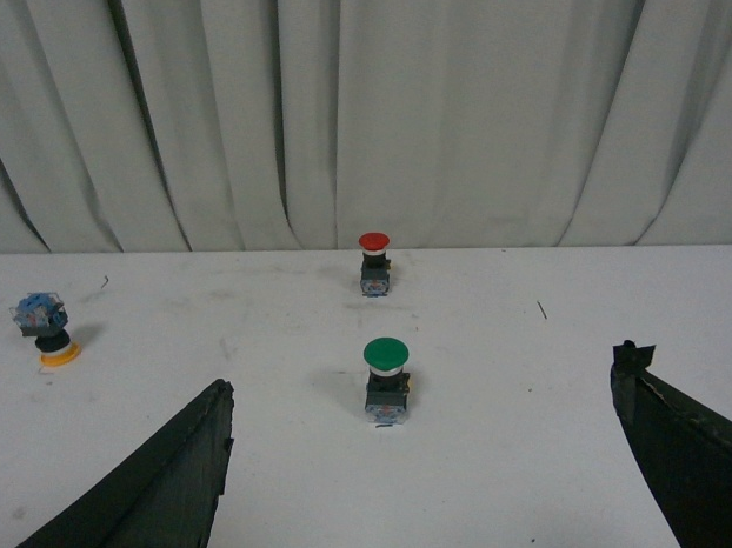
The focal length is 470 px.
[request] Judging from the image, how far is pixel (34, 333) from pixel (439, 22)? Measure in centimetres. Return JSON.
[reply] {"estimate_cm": 54.9}
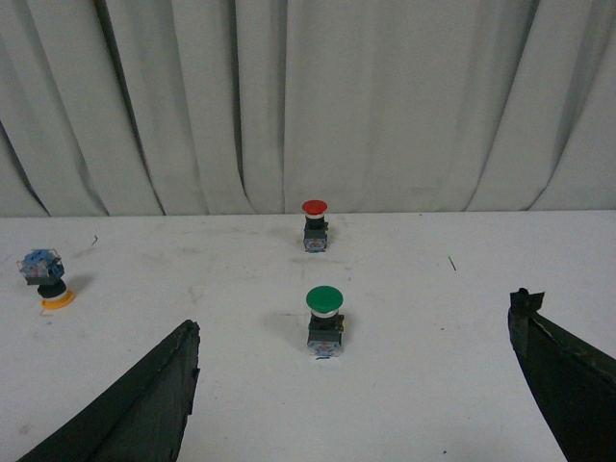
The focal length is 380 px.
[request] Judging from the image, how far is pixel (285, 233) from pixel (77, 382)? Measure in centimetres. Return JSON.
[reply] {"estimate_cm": 36.8}
